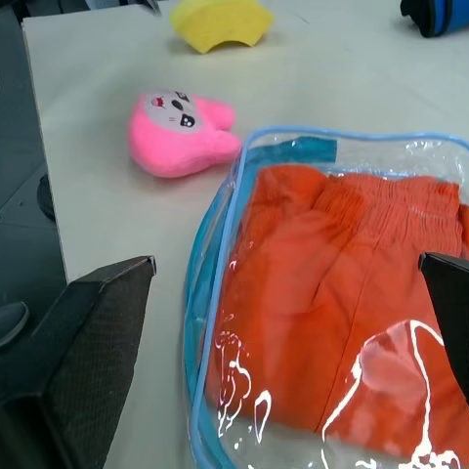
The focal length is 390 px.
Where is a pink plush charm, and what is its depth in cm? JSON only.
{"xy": [179, 136], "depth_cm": 29.1}
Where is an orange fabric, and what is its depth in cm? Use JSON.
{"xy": [324, 318], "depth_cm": 20.5}
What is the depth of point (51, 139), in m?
0.38
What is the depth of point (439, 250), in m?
0.24
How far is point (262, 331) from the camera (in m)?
0.20
